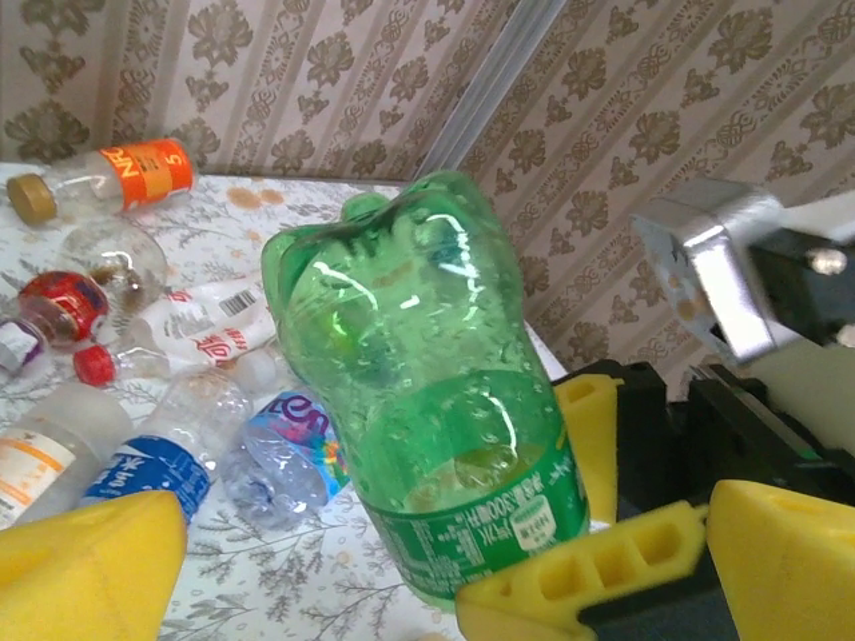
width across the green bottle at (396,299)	5.2 cm
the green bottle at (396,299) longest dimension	10.0 cm
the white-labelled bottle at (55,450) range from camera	29.9 cm
